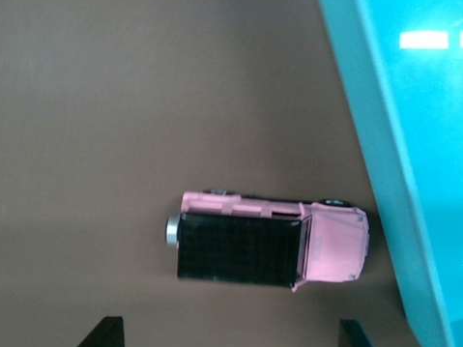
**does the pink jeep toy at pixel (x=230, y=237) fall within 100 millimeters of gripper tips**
Yes

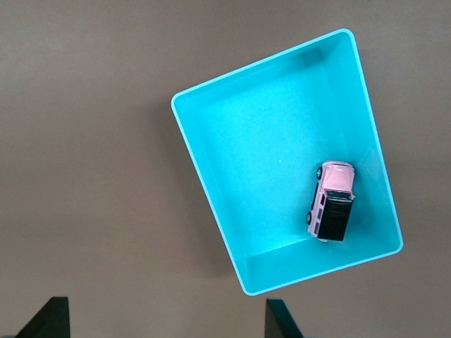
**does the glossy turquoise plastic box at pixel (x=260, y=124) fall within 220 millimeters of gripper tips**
No

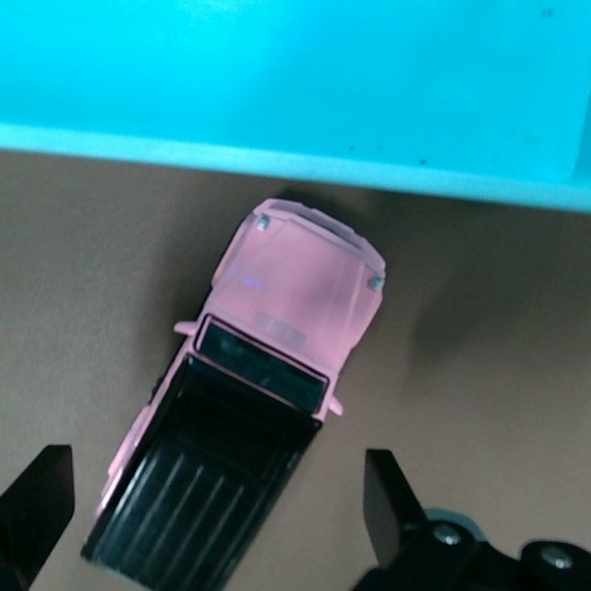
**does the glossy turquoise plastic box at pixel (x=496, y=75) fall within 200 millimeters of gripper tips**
Yes

